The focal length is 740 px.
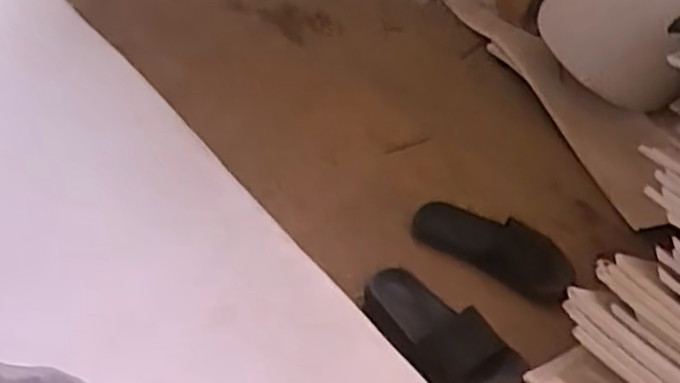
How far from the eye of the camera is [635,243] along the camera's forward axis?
45.08 inches

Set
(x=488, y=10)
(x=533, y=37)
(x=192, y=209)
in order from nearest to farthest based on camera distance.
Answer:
(x=192, y=209) < (x=533, y=37) < (x=488, y=10)

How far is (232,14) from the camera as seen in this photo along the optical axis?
1532 mm

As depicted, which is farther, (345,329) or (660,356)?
(345,329)

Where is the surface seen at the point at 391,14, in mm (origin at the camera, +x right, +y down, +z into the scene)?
(110, -374, 1568)

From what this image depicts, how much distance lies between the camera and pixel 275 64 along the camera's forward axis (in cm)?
151.3

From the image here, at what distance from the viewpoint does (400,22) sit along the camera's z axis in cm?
156.6

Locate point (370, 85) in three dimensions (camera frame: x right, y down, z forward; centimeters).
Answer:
(6.0, -20.5, 142.9)

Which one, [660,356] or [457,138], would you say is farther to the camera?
[457,138]

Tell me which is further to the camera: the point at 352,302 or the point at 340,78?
the point at 340,78

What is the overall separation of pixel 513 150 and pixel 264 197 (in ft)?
1.428

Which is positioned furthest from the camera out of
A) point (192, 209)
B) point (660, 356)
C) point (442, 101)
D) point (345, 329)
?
point (442, 101)

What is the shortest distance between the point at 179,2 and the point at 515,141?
765mm

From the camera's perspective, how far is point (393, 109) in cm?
136.2

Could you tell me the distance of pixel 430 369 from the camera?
0.968 meters

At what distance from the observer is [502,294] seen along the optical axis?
1083 mm

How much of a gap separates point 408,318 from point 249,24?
2.563ft

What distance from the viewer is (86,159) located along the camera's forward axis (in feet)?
4.146

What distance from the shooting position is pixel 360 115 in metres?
1.405

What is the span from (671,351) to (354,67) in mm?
828

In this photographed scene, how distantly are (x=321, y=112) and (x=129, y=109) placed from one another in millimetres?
357

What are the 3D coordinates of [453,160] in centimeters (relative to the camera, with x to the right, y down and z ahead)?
(18.7, -5.1, 121.0)

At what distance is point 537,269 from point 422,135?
33.0cm
